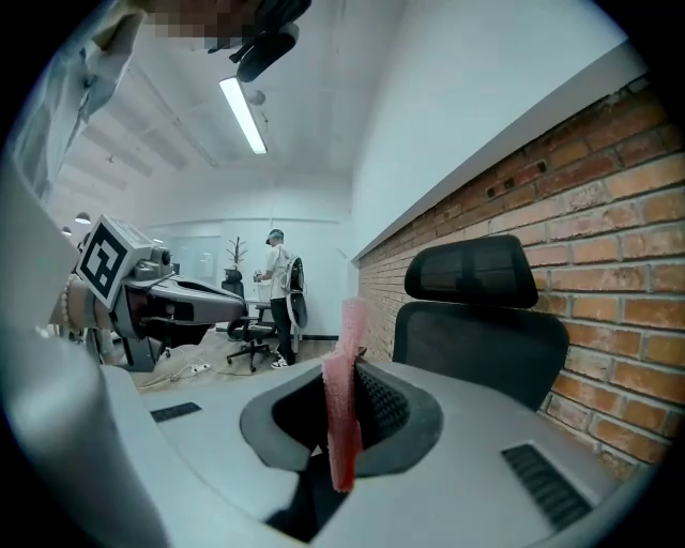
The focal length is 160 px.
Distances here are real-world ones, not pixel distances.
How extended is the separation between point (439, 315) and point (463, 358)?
162 mm

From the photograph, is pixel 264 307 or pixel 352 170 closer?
pixel 264 307

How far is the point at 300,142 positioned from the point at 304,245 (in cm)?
183.6

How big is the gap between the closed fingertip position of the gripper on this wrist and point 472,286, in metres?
0.435

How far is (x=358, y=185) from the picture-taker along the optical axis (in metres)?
2.285

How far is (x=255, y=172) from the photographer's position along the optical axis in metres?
2.755

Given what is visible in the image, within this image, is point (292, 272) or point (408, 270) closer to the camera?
point (408, 270)

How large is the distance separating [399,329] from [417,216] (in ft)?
2.358

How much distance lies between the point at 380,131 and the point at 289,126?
1.677 meters

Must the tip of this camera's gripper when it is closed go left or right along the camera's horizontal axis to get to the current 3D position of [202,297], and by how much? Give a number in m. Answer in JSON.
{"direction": "left", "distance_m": 0.125}

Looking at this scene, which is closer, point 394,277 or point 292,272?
point 394,277

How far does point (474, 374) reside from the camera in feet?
1.074

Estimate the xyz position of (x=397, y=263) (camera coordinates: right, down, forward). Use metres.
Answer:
(0.426, -0.078, 1.233)

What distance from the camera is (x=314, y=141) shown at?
227.7 cm

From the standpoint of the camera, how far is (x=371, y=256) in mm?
1990

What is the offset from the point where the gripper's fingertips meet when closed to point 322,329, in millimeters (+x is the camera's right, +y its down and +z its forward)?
(-361, 935, 2679)

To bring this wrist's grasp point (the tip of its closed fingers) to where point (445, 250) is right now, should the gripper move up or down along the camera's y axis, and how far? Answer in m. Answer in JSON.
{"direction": "up", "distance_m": 0.123}

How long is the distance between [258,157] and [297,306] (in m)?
3.029

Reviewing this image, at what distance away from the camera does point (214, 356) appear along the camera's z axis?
67.24 inches

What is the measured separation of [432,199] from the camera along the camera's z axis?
65.2 centimetres

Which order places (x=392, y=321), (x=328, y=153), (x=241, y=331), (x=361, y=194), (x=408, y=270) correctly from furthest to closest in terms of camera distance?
1. (x=328, y=153)
2. (x=361, y=194)
3. (x=241, y=331)
4. (x=392, y=321)
5. (x=408, y=270)

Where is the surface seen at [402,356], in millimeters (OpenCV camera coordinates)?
(222, 311, 546)

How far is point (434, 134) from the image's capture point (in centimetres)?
50.3

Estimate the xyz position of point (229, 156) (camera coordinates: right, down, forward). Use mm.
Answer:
(-2343, -2413, 2490)

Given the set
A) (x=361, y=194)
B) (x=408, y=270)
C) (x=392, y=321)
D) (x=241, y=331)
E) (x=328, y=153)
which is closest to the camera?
(x=408, y=270)

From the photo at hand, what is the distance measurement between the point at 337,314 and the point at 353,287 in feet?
1.834

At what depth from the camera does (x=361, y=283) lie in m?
2.529
